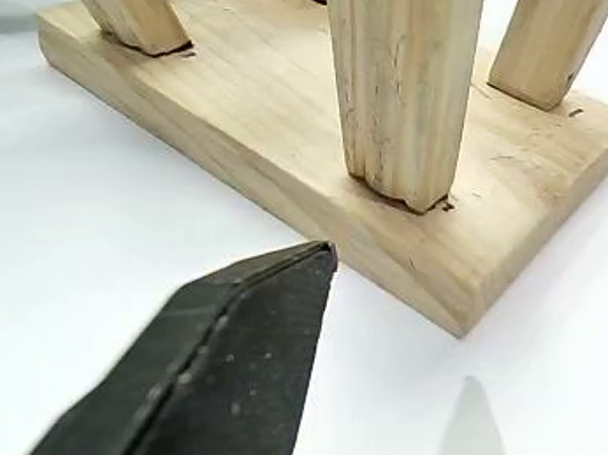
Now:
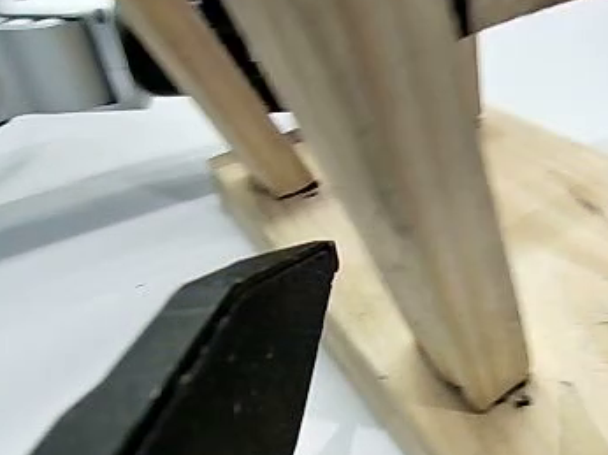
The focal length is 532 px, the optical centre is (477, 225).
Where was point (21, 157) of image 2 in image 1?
out of view
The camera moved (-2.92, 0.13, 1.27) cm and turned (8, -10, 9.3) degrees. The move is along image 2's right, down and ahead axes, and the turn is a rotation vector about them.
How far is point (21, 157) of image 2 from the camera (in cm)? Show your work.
Match in image 1: out of view, so can't triangulate
Depth by eye ≈ 36.8 cm
